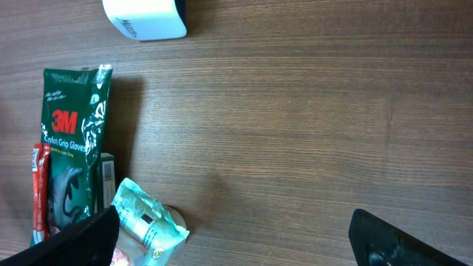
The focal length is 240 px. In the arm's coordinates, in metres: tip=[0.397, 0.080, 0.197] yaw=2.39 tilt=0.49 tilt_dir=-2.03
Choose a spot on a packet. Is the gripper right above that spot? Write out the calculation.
Packet: at (76, 89)
Spot straight below the gripper: (260, 167)
Gap right in the image ≈ -0.246 m
Gap up in the image ≈ 0.102 m
Image right, in the arm's axes = (cos(yaw), sin(yaw)) = (cos(2.39), sin(2.39)) = (-0.731, 0.683)
Image up, in the arm's axes = (-sin(yaw), cos(yaw)) = (-0.683, -0.731)
Move = gap right × image right + gap up × image up = -0.246 × (-0.731, 0.683) + 0.102 × (-0.683, -0.731) = (0.110, -0.243) m
New position = tip + move = (0.397, 0.080) + (0.110, -0.243) = (0.507, -0.163) m
Distance to move = √(0.110² + (-0.243)²) = 0.267 m
Lined up (within 0.02 m)? 0.267 ≥ 0.02, so no
